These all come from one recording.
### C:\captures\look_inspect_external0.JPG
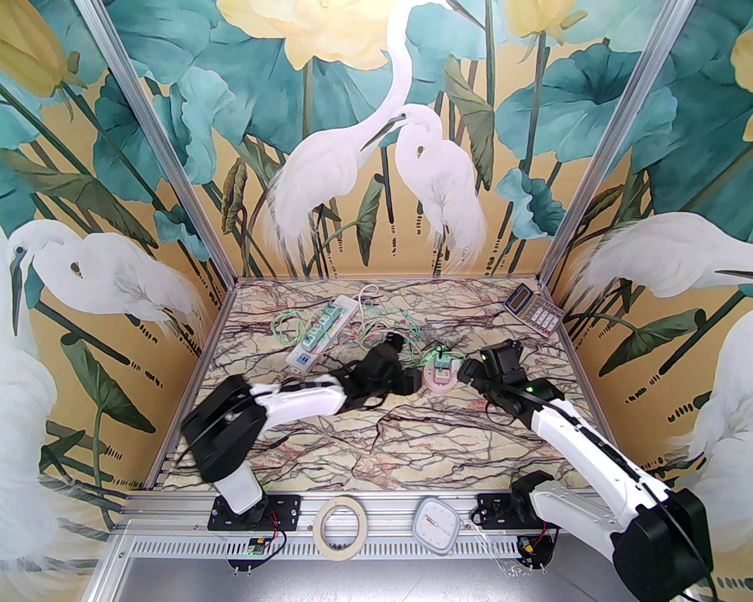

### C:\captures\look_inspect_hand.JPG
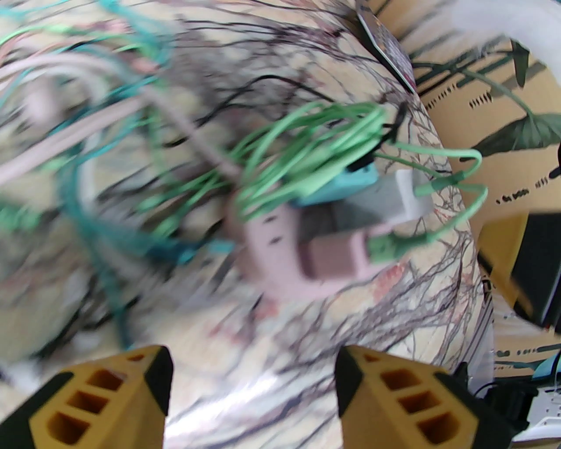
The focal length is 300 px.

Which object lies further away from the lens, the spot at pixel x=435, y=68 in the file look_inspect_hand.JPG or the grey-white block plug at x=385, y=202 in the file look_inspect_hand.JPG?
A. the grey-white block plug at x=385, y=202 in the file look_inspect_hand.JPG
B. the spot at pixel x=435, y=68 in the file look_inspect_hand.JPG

B.

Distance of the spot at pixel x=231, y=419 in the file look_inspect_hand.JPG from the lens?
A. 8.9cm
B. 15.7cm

B.

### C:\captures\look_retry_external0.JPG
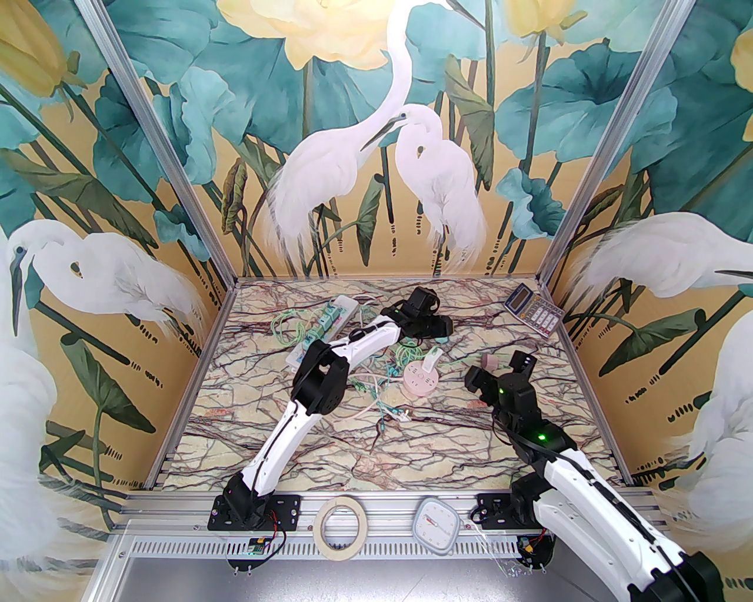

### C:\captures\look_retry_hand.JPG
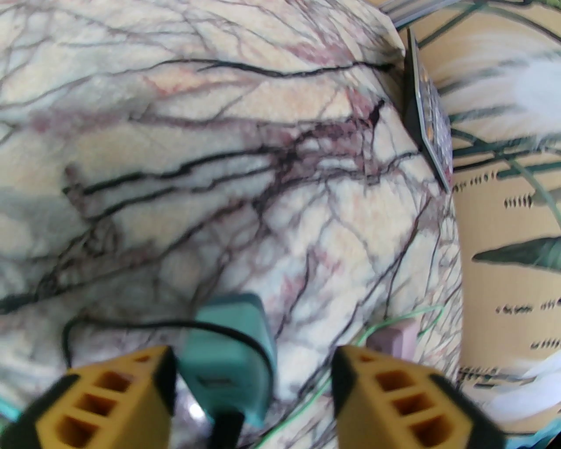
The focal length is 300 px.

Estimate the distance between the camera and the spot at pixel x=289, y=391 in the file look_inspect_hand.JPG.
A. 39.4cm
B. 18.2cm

B.

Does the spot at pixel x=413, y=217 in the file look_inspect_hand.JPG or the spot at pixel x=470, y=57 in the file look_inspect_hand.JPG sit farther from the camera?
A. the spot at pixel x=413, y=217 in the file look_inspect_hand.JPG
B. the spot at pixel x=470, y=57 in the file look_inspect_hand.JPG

B.

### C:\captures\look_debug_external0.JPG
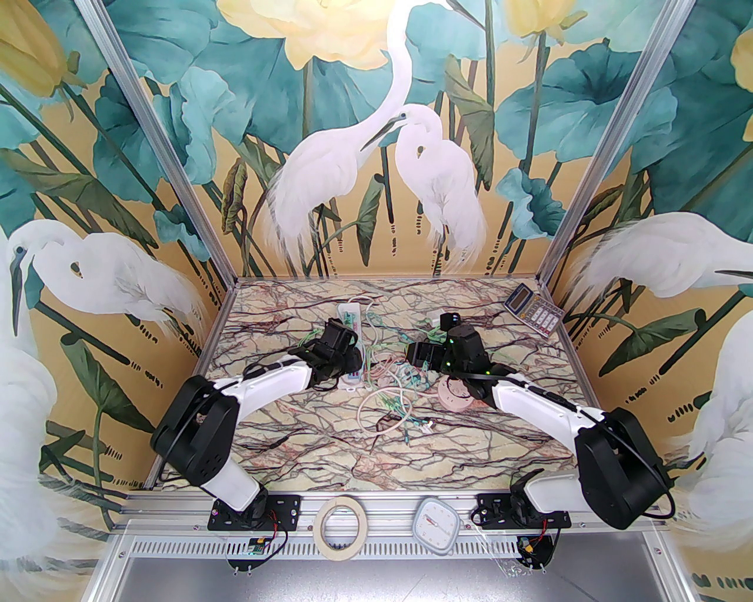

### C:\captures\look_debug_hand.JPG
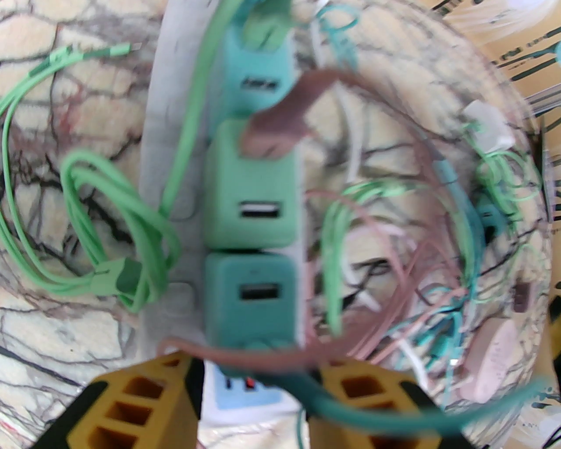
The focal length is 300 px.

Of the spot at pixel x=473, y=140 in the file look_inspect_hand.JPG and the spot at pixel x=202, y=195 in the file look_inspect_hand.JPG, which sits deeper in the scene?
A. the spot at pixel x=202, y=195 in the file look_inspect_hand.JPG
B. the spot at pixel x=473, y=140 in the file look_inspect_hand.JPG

B.

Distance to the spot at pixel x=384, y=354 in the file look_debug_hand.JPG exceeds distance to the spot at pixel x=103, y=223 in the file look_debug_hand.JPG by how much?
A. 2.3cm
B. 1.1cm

A.

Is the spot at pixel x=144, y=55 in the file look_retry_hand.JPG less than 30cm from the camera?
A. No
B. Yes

B.

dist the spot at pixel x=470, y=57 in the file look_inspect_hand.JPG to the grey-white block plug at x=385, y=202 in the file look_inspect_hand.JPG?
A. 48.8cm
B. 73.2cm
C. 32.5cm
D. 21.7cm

A.

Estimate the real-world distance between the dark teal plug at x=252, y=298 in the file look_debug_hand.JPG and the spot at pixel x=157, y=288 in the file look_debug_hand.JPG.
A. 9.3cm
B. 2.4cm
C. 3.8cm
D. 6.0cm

C.

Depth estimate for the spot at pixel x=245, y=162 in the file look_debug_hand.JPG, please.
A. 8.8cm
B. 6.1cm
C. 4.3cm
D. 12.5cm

A.

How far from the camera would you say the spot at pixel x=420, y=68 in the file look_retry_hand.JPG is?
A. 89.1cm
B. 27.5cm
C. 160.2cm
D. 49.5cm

B.

